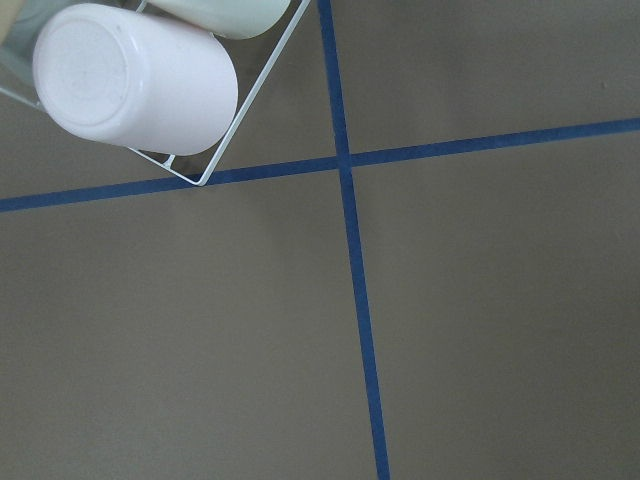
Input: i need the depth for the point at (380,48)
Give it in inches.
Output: 14.0
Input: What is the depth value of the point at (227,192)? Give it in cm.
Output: 35.9
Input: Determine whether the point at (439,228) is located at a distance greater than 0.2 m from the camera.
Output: yes
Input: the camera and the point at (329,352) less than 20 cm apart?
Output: no
